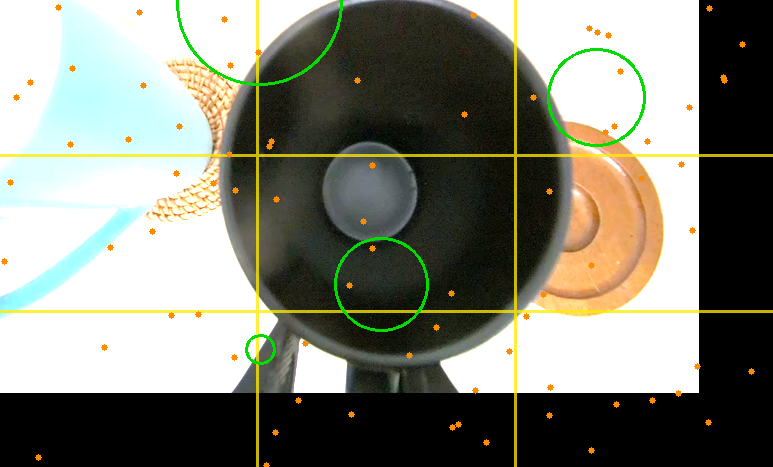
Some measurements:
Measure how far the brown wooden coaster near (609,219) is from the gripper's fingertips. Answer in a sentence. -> That's about 0.178 meters.
